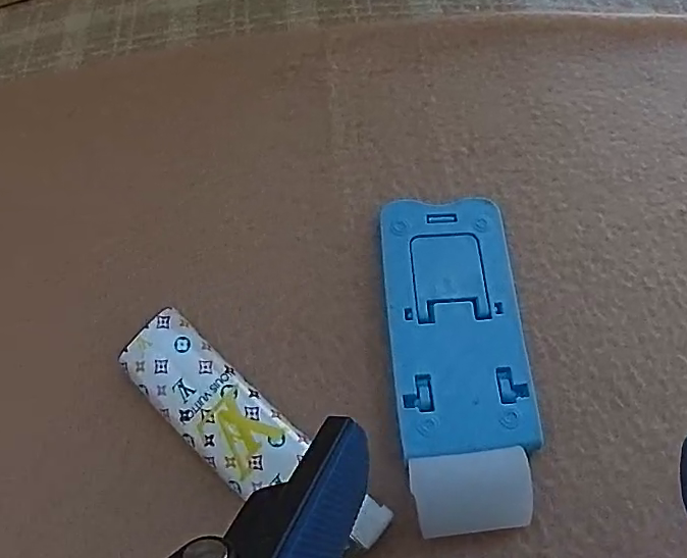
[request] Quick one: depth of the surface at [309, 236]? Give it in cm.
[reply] Its depth is about 18.8 cm.
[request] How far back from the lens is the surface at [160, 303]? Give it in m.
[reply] The surface at [160, 303] sits about 0.181 m away.
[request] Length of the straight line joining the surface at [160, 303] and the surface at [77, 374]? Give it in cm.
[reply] The distance is about 3.3 cm.
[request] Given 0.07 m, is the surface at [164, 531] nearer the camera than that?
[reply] nope
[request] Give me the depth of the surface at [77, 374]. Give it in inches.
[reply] Around 6.8 in.
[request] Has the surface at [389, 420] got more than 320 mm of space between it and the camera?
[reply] nope
